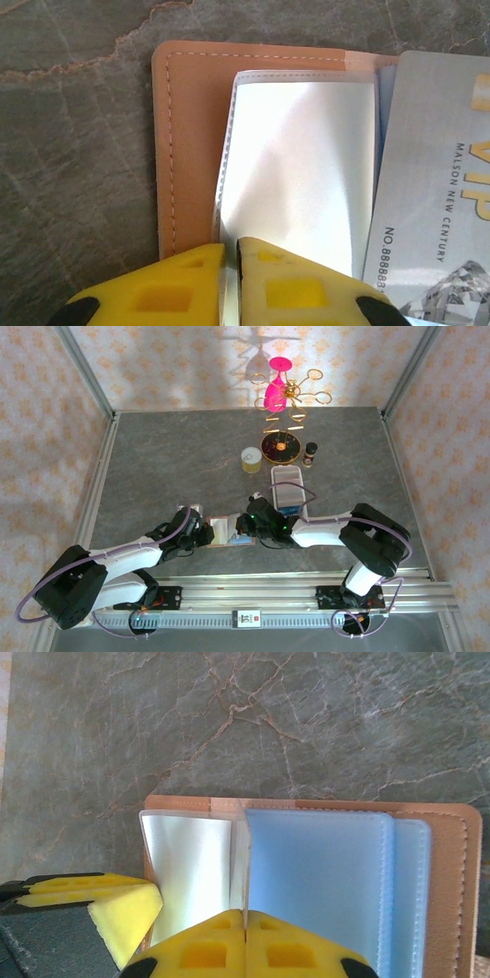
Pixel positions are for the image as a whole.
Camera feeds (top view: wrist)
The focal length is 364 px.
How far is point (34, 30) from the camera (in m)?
0.077
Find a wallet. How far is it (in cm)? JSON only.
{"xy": [189, 132], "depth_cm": 9.2}
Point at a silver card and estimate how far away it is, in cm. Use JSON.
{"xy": [452, 179], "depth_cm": 11.3}
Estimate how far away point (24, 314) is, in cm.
7.5
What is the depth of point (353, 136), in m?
0.113
